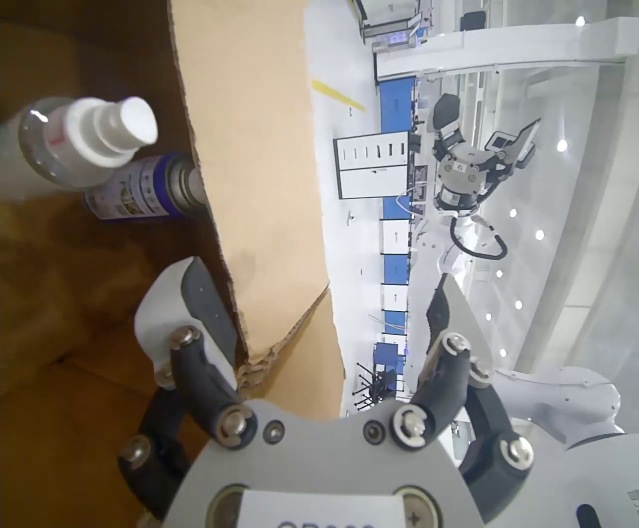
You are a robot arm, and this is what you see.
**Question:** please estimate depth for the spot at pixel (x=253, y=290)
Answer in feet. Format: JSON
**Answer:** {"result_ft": 0.5}

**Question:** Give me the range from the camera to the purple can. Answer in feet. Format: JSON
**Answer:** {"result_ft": 0.5}

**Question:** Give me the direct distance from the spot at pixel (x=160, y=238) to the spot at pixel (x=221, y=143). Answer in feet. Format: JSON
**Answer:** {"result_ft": 0.5}

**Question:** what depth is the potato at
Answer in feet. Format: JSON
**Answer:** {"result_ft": null}

